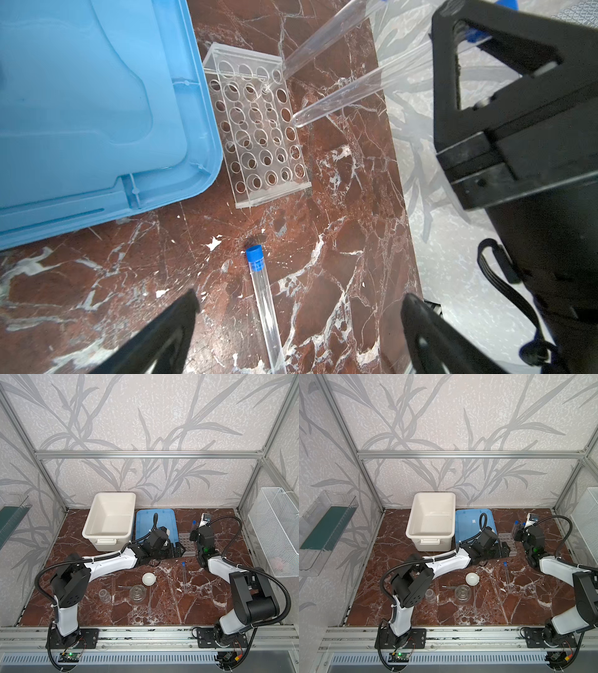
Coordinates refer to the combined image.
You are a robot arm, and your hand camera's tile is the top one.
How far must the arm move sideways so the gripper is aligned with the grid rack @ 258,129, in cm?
left: 4 cm
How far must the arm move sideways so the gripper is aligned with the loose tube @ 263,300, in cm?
left: 3 cm
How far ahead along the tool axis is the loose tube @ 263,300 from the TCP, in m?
approx. 0.08 m
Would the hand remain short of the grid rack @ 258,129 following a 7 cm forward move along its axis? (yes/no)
yes
